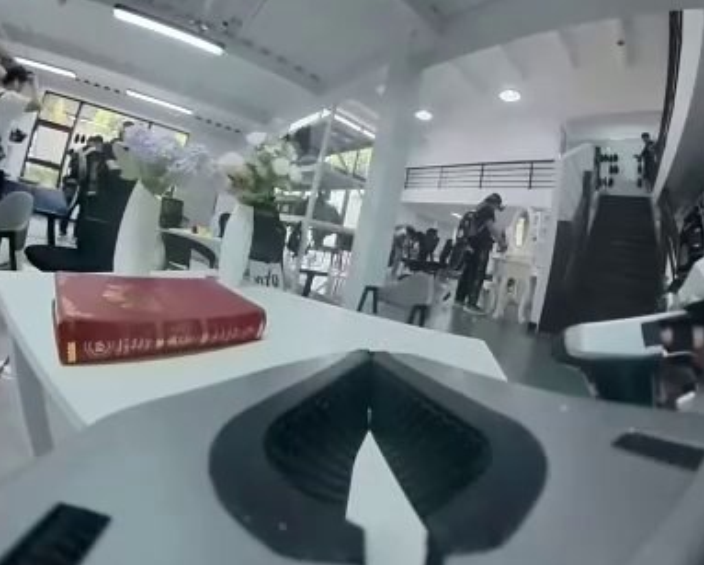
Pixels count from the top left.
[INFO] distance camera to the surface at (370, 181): 85.2 inches.
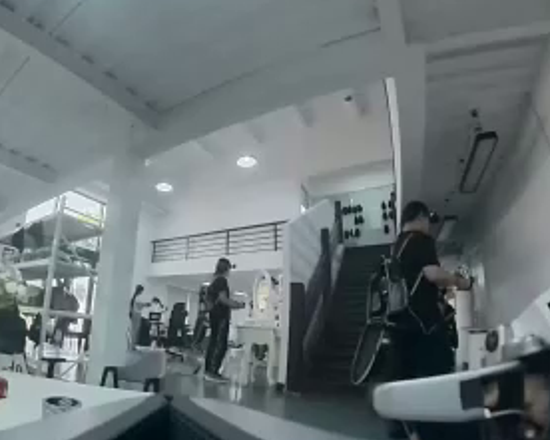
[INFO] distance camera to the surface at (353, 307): 204.8 inches.
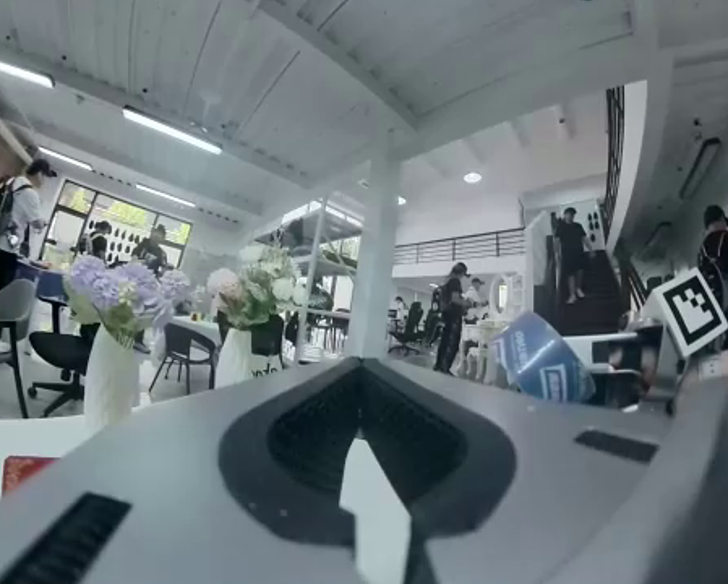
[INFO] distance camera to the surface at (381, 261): 83.4 inches.
